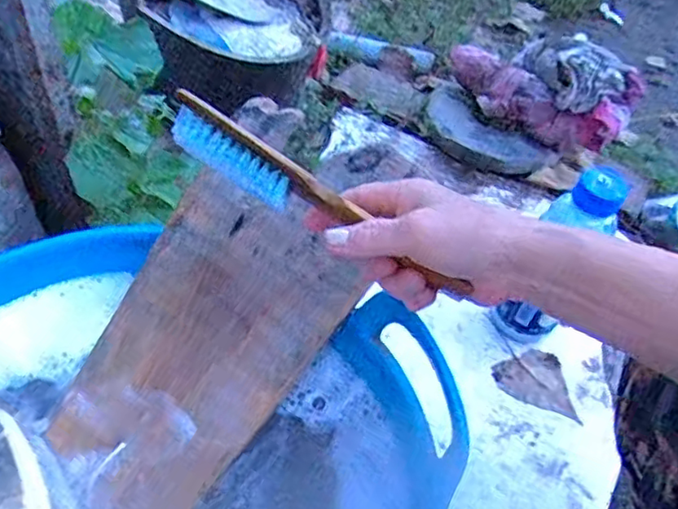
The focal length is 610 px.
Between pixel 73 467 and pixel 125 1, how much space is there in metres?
0.554

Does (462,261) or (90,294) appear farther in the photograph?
(90,294)

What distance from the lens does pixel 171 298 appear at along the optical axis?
1.439 feet

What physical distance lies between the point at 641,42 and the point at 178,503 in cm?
131.8

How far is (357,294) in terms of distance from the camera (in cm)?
42.4

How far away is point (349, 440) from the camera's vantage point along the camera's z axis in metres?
0.430

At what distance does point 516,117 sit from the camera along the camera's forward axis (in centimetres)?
87.3

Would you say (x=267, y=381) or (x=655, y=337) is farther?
(x=267, y=381)

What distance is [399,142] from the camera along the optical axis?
2.940 ft

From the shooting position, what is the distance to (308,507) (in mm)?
405

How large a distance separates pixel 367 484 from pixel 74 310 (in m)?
0.260

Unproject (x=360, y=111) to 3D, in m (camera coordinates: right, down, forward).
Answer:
(0.032, -0.215, 0.917)

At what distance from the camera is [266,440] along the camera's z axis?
1.419ft

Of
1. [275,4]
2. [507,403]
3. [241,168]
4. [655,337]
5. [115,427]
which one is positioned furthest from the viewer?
[275,4]

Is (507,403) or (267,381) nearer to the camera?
(267,381)

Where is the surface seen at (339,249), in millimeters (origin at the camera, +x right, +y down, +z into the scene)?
(0, -3, 343)

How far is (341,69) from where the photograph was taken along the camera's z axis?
3.268 feet

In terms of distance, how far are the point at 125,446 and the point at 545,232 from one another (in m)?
0.305

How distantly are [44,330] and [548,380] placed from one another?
0.496m

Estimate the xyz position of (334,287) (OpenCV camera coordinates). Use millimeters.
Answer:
(-3, 23, 428)

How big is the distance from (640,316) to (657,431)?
86mm

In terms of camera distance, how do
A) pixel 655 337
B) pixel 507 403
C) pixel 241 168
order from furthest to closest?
pixel 507 403
pixel 241 168
pixel 655 337

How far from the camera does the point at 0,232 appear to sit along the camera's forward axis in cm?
48.1
